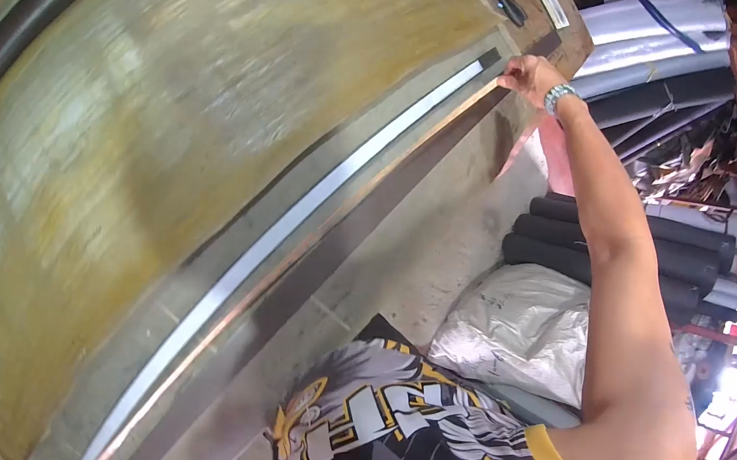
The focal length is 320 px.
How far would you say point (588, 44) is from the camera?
80.3 cm

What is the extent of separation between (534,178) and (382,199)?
5.974 feet

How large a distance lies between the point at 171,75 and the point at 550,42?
3.040ft

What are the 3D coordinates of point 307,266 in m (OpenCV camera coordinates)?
(-0.089, 0.053, 0.464)

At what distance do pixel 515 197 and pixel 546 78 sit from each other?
5.334 feet

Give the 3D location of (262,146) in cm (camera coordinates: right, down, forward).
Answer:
(-14.6, -11.7, 41.8)

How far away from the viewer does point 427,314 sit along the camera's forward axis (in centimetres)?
159.0

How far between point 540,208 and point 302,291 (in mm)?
1794

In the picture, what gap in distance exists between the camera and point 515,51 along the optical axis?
0.603 meters

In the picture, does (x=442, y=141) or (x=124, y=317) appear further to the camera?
(x=442, y=141)

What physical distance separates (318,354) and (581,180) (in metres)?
0.452

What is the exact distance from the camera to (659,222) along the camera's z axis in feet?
3.832

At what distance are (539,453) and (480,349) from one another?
133.6cm

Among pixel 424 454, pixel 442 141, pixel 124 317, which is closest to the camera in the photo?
pixel 424 454

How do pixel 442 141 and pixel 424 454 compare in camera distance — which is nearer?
pixel 424 454

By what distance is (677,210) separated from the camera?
4.195ft

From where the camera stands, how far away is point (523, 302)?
1.329 m

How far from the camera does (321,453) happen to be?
0.702 ft

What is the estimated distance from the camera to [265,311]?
0.441m

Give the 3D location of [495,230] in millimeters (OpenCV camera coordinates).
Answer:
(735, -4, 1774)

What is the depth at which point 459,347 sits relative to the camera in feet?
4.688

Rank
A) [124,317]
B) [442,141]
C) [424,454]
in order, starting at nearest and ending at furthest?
1. [424,454]
2. [124,317]
3. [442,141]
